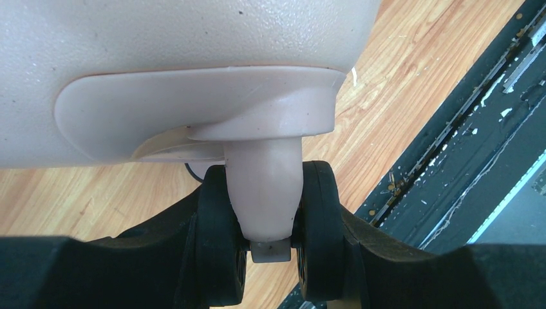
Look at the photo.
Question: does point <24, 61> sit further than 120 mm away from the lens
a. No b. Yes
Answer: a

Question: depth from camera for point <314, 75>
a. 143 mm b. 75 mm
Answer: b

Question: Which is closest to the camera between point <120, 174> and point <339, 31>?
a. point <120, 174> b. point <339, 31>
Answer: b

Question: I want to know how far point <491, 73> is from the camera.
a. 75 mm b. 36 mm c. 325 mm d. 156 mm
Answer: c

